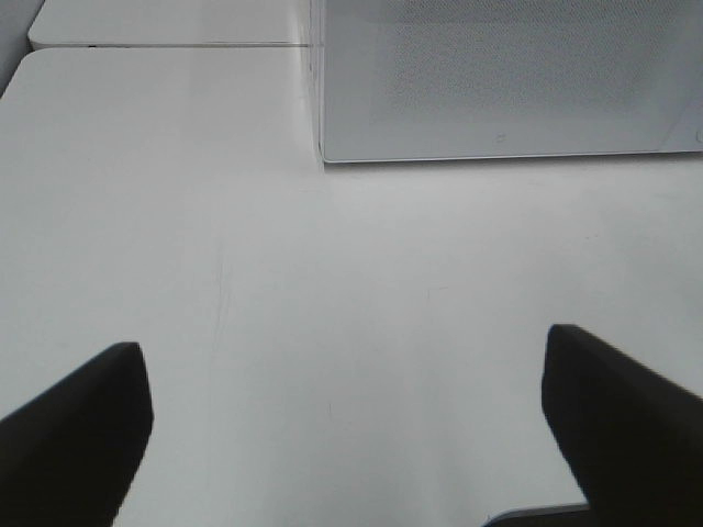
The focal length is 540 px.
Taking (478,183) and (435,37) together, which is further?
(478,183)

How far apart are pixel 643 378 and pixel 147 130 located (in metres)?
0.574

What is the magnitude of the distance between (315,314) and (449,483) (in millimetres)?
156

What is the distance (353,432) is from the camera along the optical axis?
0.372 metres

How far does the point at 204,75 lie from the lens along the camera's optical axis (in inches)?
25.76

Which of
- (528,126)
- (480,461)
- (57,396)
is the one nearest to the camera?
(57,396)

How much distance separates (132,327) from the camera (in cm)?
42.1

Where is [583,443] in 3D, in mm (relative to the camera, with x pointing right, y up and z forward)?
(45, -39, 106)

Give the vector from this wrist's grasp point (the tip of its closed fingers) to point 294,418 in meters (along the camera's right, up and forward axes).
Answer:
(-0.038, -0.092, 0.256)

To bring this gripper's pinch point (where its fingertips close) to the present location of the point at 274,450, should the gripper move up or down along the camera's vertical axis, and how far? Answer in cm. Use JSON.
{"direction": "down", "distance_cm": 10.8}

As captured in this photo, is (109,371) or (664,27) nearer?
(109,371)

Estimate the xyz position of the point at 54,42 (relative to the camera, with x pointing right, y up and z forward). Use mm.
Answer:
(-373, 250, 692)

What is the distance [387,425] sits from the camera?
1.231ft

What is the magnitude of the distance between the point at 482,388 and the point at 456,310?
68 mm

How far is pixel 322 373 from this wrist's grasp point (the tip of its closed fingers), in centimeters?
28.7

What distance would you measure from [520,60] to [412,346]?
261 mm

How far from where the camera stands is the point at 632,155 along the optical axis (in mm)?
573

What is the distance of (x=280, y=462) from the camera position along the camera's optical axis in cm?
35.7

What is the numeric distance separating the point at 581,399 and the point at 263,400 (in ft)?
1.019

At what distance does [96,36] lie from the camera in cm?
70.4

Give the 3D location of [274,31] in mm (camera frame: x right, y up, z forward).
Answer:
(-100, 277, 725)

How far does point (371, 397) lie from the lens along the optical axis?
0.388 m

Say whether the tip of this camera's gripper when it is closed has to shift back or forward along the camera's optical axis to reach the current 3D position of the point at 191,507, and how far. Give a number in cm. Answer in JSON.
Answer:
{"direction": "forward", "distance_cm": 21.8}

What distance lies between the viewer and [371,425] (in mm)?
375

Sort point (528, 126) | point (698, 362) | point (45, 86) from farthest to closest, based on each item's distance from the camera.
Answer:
1. point (45, 86)
2. point (528, 126)
3. point (698, 362)

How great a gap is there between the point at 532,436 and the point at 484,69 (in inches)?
11.78

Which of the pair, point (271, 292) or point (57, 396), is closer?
point (57, 396)
